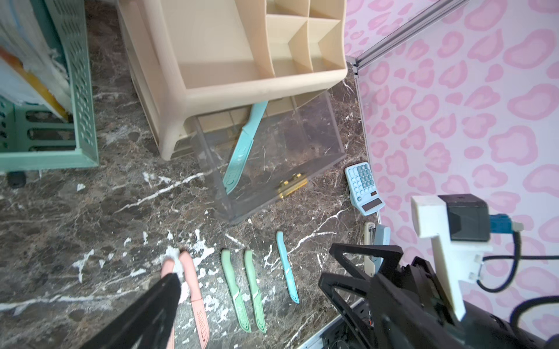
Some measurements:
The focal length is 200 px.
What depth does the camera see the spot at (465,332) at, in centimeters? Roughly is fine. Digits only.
16
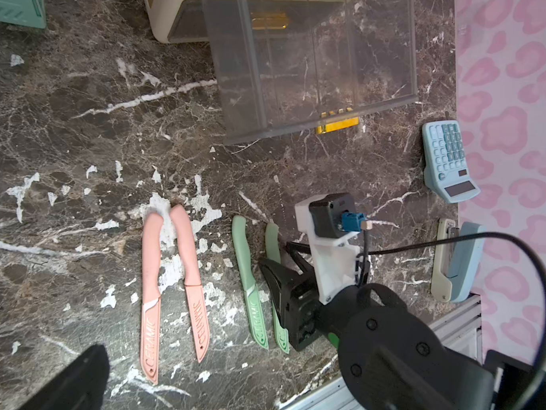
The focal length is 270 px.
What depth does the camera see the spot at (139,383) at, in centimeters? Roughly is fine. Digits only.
26
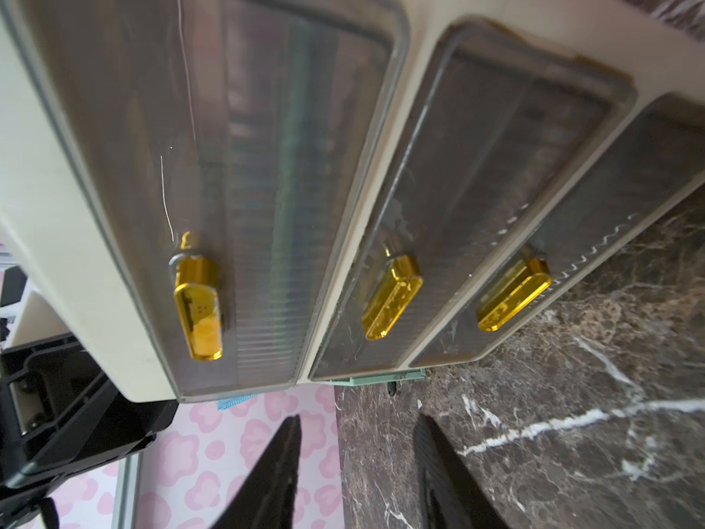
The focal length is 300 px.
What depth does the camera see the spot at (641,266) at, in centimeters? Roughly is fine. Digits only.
15
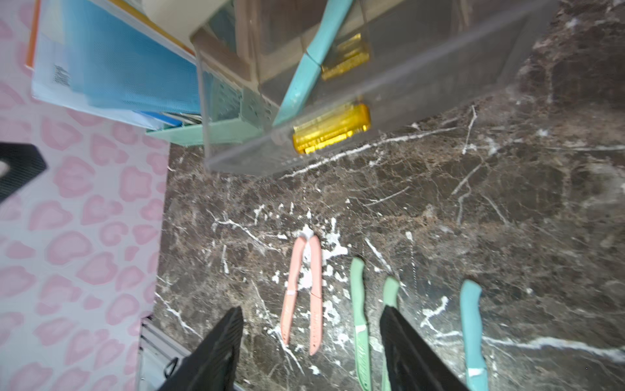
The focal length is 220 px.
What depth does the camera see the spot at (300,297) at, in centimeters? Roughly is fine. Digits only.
37
